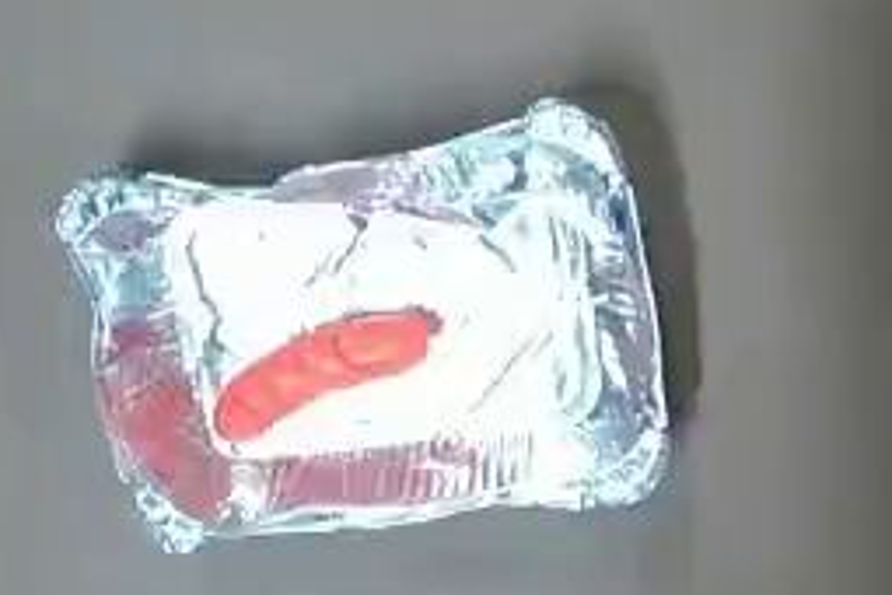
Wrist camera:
What is the longest measurement of the foil pan?
A: 22.8 centimeters
B: 4.9 centimeters
C: 10.5 centimeters
A
I'd like to know the width of the foil pan.
A: 14.7 centimeters
B: 7.9 centimeters
A
Report the depth value at the foil pan.
A: 56.1 centimeters
B: 229.4 centimeters
C: 113.5 centimeters
A
